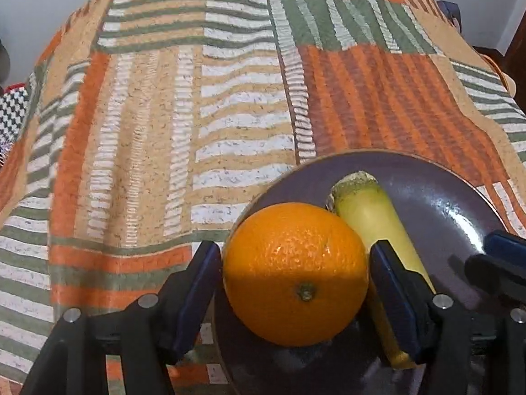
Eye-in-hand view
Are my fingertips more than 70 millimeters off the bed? no
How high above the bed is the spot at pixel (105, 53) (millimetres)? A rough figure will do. 31 millimeters
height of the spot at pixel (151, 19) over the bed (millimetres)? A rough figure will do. 35 millimeters
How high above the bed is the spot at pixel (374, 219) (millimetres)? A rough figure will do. 27 millimeters
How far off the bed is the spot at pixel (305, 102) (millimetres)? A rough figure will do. 0 millimeters
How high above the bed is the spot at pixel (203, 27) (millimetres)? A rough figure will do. 21 millimeters
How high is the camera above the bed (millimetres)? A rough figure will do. 160 millimeters
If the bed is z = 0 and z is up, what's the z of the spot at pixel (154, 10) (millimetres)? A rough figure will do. 40 millimeters
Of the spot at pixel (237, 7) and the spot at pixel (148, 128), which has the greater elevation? the spot at pixel (237, 7)
